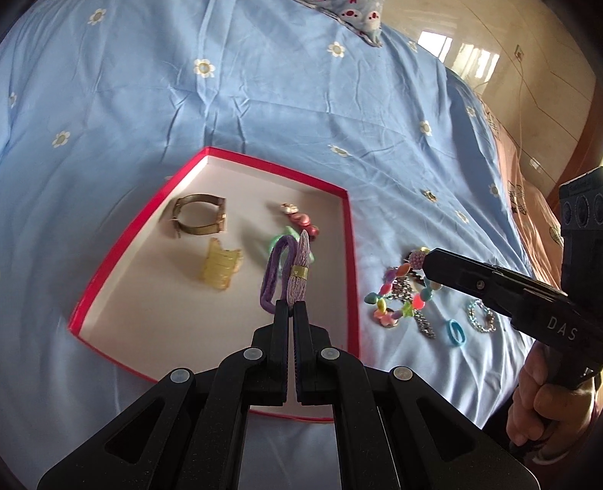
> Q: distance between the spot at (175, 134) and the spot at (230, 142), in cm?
10.7 centimeters.
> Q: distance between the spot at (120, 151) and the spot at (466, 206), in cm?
83.6 centimeters.
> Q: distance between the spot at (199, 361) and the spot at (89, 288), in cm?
10.1 centimeters.
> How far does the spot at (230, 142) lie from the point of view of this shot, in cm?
35.5 centimeters.
